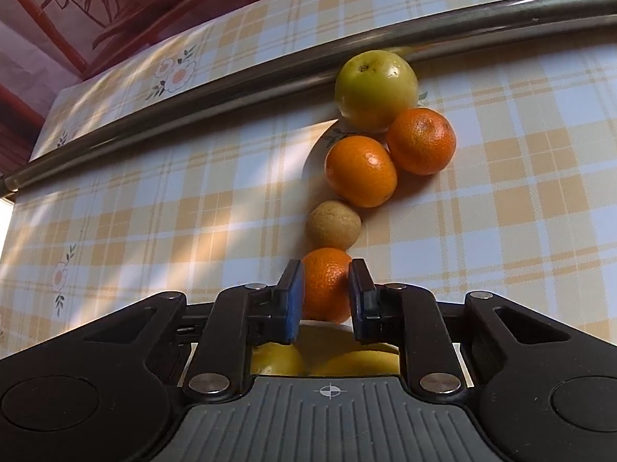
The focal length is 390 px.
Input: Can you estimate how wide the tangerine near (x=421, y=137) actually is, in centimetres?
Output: 3.5cm
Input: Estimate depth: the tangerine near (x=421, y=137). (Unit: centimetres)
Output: 18.9cm
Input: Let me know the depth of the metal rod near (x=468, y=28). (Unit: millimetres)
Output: 213mm
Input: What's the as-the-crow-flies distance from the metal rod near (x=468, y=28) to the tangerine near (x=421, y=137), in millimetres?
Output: 83mm
